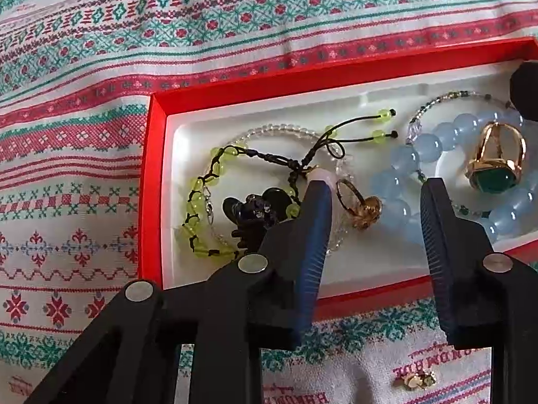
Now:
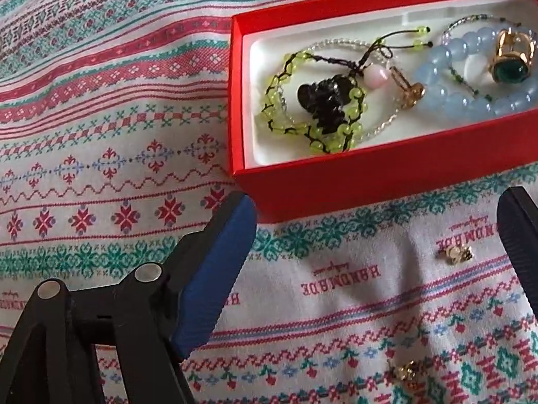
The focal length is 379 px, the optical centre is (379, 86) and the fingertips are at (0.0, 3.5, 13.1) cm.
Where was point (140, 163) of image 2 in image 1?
[66, 254]
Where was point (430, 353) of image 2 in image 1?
out of view
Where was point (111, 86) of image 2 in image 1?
[38, 154]
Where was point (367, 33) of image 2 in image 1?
[316, 117]
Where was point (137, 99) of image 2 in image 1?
[63, 176]
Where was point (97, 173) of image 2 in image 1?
[26, 257]
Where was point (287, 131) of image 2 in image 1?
[211, 254]
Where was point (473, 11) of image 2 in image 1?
[451, 87]
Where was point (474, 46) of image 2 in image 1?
[449, 142]
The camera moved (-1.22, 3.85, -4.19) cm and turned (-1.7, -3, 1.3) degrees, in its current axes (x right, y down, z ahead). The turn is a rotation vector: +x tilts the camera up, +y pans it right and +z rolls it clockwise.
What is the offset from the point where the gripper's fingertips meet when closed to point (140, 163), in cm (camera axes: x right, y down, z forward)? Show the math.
Match in image 1: (66, 254)
Lens distortion: too large to triangulate
Estimated depth ≈ 17.6 cm
Right of the camera ≈ -13.2 cm
Down from the camera ≈ 4.2 cm
From the fingertips = (right, down, depth) − fingertips = (-13.2, 4.2, 17.6) − (0.0, 3.5, 13.1) = (-13.2, 0.7, 4.5) cm
Between the fingers? no
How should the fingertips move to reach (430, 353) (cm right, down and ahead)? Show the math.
Match in image 1: out of view, so can't triangulate
Estimated depth ≈ 13.9 cm
Right of the camera ≈ 2.3 cm
Down from the camera ≈ 12.1 cm
From the fingertips = (right, down, depth) − fingertips = (2.3, 12.1, 13.9) − (0.0, 3.5, 13.1) = (2.3, 8.6, 0.8) cm
Between the fingers? no
